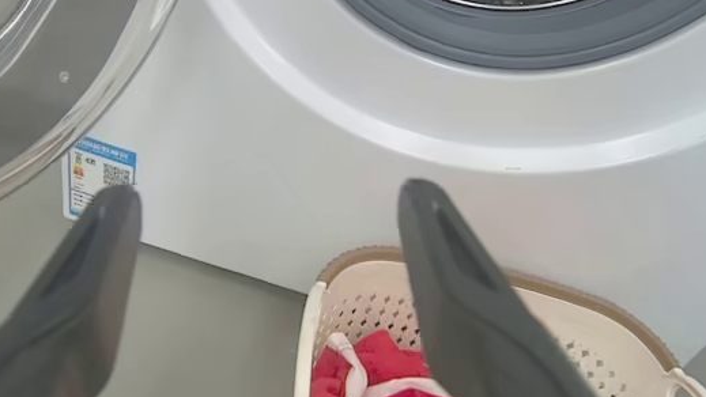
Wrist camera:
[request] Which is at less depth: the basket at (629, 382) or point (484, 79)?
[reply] That's point (484, 79).
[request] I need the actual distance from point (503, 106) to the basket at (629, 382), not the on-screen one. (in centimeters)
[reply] Approximately 25.2 centimeters.
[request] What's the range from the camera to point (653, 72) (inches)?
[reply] That's 18.9 inches.
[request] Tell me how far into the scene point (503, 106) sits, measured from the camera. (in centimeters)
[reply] 51.6 centimeters.
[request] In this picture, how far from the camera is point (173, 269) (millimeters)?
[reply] About 676 millimeters.
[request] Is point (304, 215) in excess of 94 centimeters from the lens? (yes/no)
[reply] No.
